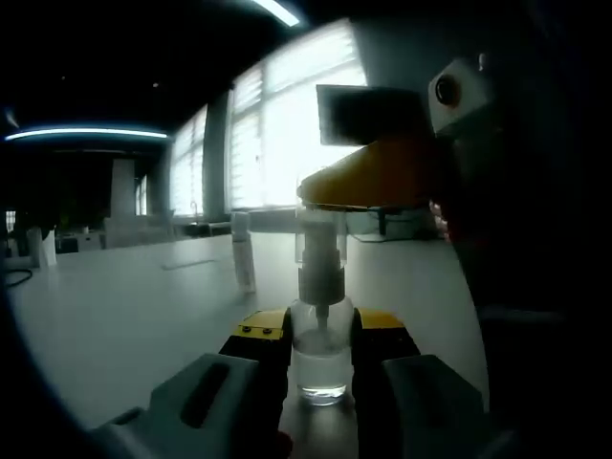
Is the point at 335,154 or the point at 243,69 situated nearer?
the point at 335,154

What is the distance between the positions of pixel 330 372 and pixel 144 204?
19.420 ft

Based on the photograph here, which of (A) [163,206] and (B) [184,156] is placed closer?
(B) [184,156]

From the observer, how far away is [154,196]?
152.15 inches

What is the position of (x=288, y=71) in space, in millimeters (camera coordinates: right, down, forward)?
(-250, -1567, 1683)

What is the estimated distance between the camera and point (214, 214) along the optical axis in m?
2.361

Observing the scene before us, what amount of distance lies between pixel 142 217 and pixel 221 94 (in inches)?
94.30

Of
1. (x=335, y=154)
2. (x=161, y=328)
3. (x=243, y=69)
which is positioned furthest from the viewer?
(x=243, y=69)

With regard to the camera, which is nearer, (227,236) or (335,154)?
(227,236)

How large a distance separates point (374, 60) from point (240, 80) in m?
1.834

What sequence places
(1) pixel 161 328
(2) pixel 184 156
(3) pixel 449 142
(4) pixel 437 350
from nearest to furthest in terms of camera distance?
(3) pixel 449 142
(4) pixel 437 350
(1) pixel 161 328
(2) pixel 184 156

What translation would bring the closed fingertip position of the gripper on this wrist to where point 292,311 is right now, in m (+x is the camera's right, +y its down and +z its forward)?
(-0.008, -0.004, -0.026)

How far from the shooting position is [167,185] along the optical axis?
3419 mm

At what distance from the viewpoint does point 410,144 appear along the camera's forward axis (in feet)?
0.222

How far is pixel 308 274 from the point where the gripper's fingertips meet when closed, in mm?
43

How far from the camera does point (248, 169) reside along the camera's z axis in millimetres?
2016

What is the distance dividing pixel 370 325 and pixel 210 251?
708 millimetres

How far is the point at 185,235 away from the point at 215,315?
240.8cm

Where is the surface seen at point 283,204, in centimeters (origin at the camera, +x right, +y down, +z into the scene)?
(-25.3, -15.6, 177.1)

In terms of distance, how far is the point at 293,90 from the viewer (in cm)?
166.4

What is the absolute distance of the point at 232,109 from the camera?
7.189 ft

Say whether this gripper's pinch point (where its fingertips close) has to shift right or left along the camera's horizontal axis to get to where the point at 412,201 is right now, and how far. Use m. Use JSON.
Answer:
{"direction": "right", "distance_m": 0.041}

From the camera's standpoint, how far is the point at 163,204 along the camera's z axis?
3.528 meters

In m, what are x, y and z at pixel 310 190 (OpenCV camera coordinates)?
(-0.001, -0.011, 0.074)

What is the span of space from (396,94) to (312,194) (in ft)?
3.990

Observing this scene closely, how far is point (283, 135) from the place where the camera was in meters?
1.738

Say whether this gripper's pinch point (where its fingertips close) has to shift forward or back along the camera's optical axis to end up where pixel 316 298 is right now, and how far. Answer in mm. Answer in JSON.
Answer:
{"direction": "back", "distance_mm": 36}
